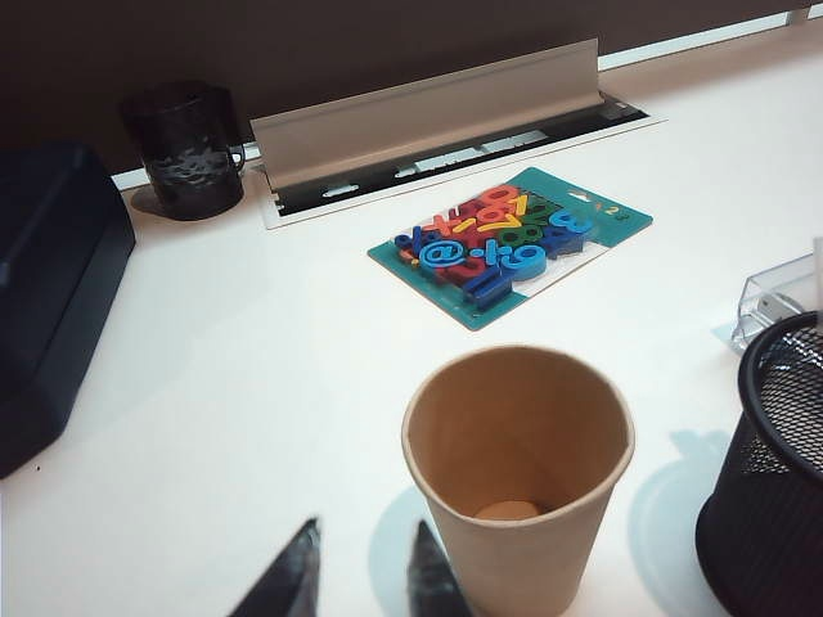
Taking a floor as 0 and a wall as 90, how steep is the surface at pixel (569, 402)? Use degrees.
80

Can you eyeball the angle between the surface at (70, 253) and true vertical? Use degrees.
4

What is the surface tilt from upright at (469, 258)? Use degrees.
89

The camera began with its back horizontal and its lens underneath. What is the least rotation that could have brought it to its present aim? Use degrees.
51

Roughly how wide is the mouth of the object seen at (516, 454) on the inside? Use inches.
3

